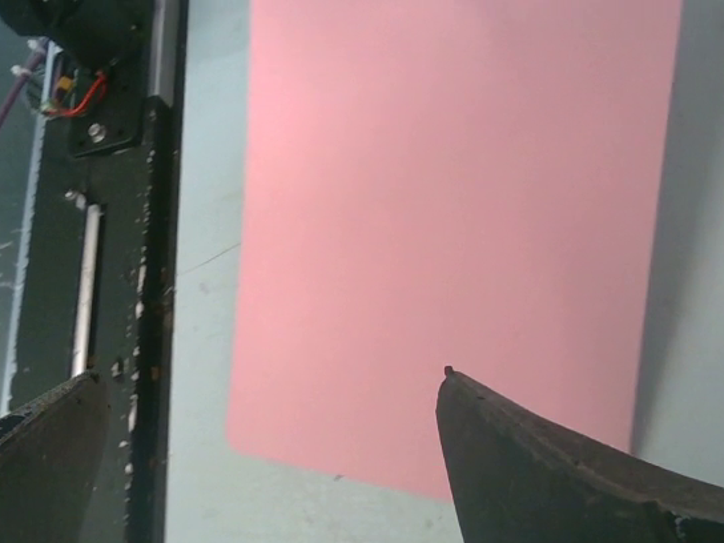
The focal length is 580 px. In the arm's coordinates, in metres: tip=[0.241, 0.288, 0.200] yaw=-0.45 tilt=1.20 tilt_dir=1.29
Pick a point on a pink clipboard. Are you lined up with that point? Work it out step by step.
Pink clipboard: pixel (454, 197)
Going straight down, the gripper lands at: (408, 431)
Offset right in the image ≈ 0.038 m
Offset up in the image ≈ 0.112 m
Image right, in the arm's axes = (cos(yaw), sin(yaw)) = (cos(-0.45), sin(-0.45)) = (0.900, -0.435)
Image up, in the arm's axes = (-sin(yaw), cos(yaw)) = (0.435, 0.900)
Move = offset right * image right + offset up * image up = 0.038 * (0.900, -0.435) + 0.112 * (0.435, 0.900) = (0.083, 0.084) m
New position = tip + move = (0.241, 0.288) + (0.083, 0.084) = (0.324, 0.372) m
Distance to move = sqrt(0.083^2 + 0.084^2) = 0.118 m
Lined up (within 0.02 m)? 0.118 >= 0.02, so no
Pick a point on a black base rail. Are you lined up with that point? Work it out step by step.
Black base rail: pixel (153, 264)
Going straight down, the gripper lands at: (408, 431)
Offset right in the image ≈ -0.183 m
Offset up in the image ≈ 0.130 m
Image right, in the arm's axes = (cos(yaw), sin(yaw)) = (cos(-0.45), sin(-0.45)) = (0.900, -0.435)
Image up, in the arm's axes = (-sin(yaw), cos(yaw)) = (0.435, 0.900)
Move = offset right * image right + offset up * image up = -0.183 * (0.900, -0.435) + 0.130 * (0.435, 0.900) = (-0.108, 0.197) m
New position = tip + move = (0.241, 0.288) + (-0.108, 0.197) = (0.133, 0.485) m
Distance to move = sqrt((-0.108)^2 + 0.197^2) = 0.225 m
Lined up (within 0.02 m)? 0.225 >= 0.02, so no
